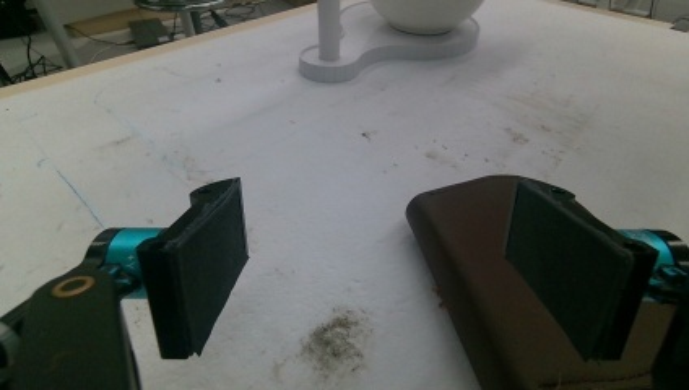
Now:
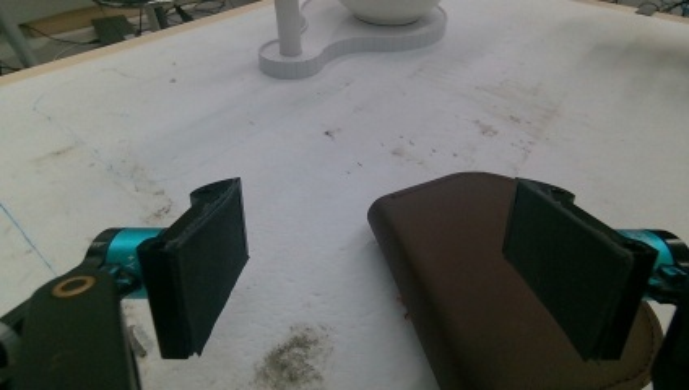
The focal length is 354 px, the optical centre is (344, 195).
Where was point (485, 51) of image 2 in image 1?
[516, 62]
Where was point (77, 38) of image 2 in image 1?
[114, 39]
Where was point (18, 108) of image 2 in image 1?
[81, 100]
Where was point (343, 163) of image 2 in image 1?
[380, 163]
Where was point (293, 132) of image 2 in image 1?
[332, 132]
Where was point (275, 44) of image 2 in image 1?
[315, 49]
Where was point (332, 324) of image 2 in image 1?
[371, 308]
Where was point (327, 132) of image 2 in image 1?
[364, 134]
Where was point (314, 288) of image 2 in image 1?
[354, 275]
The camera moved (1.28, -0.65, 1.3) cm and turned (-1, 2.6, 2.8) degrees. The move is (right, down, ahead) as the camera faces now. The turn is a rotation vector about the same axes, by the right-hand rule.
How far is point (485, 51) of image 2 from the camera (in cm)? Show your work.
Match in image 1: (516, 62)
Lens distortion: small
Without the rotation = (516, 62) rotated by (1, -2.6, -2.8) degrees = (491, 50)
Parallax in x = 491 - 485 = 6 px, too small to triangulate
Depth by eye ≈ 37.4 cm
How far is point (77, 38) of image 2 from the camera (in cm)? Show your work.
Match in image 1: (114, 39)
Lens distortion: small
Without the rotation = (114, 39) rotated by (1, -2.6, -2.8) degrees = (81, 39)
Parallax in x = 81 - 77 = 4 px, too small to triangulate
Depth by eye ≈ 184.9 cm
